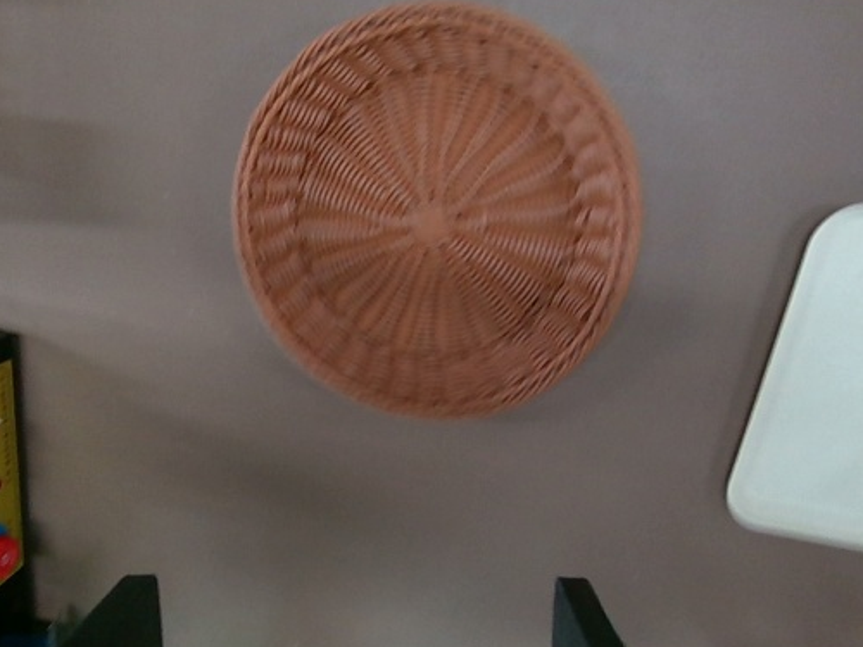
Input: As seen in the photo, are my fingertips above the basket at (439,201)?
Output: No
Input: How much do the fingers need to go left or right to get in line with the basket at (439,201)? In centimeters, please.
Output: Right 3.5 cm
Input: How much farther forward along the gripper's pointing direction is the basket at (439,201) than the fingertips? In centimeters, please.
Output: Around 37.7 cm
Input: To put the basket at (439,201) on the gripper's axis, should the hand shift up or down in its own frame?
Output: Up
